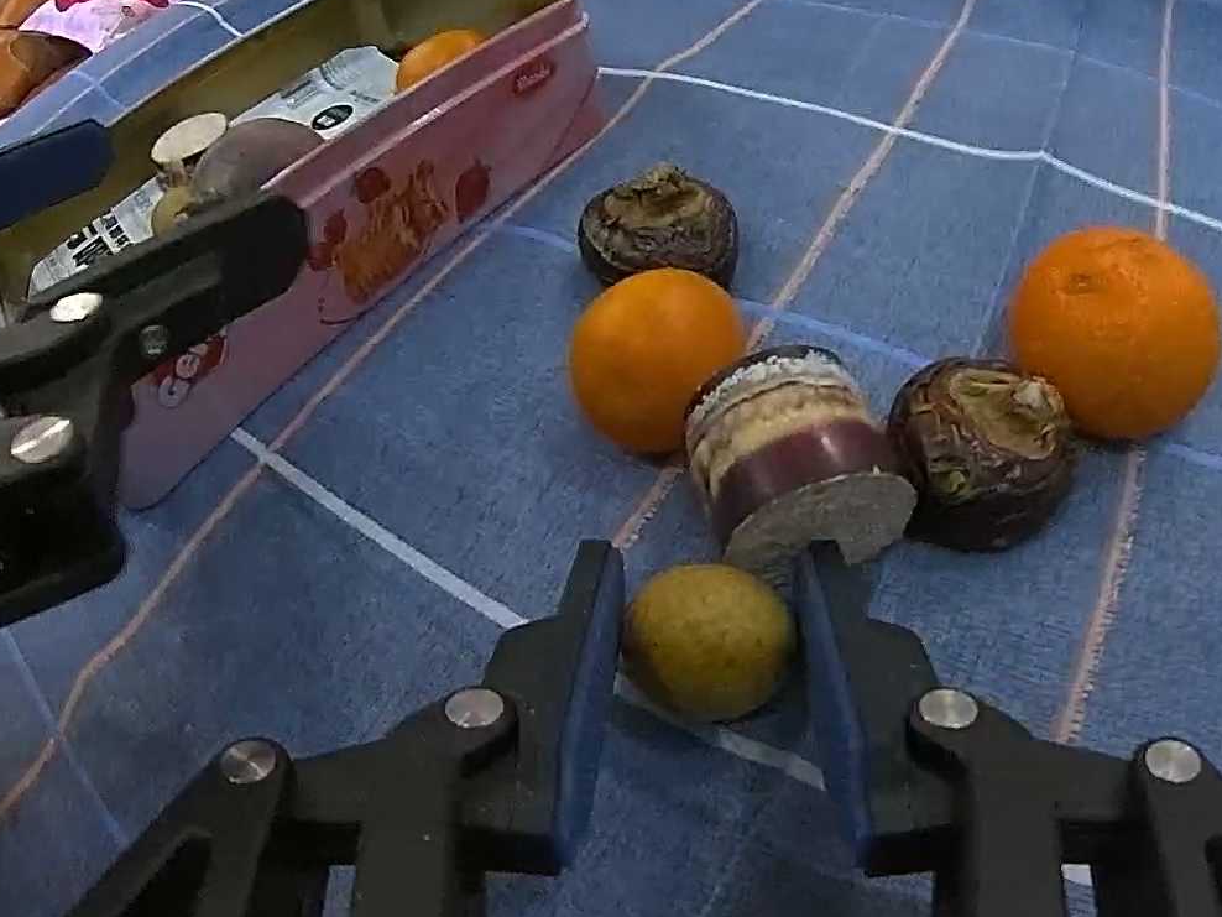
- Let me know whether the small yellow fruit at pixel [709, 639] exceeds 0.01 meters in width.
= yes
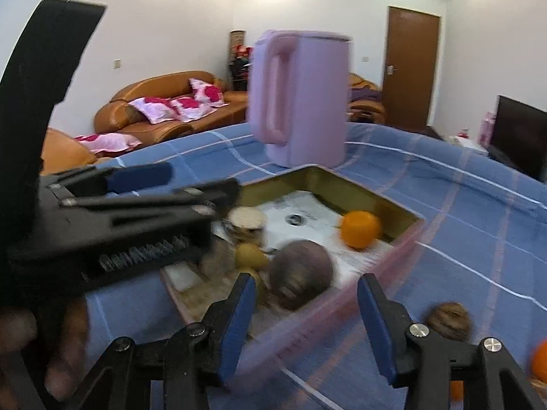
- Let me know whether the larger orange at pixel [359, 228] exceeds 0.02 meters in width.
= yes
